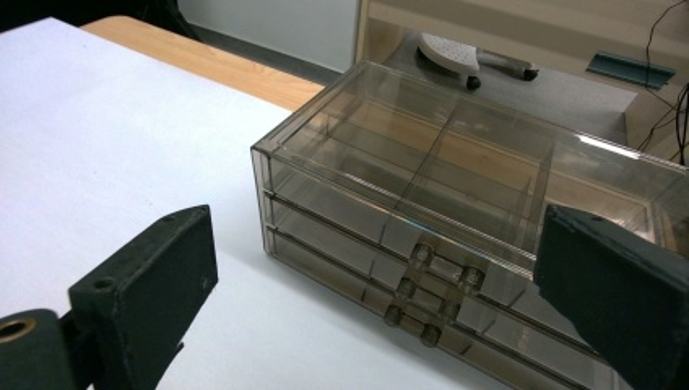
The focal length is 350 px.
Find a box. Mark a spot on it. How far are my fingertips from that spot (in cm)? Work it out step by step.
Where the fingertips would meet: at (371, 221), depth ≈ 11.2 cm
Box: at (379, 208), depth ≈ 17.3 cm
Ahead = object depth - fingertip depth = 17.3 - 11.2 = 6.1 cm
Right of the fingertips ≈ 0.9 cm
Down from the fingertips ≈ -0.2 cm
Total distance = sqrt(ahead^2 + right^2 + down^2) = sqrt(6.1^2 + 0.9^2 + (-0.2)^2) = 6.2 cm
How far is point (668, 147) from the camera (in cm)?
119.3
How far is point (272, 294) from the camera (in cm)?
24.3
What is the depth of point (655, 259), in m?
0.066
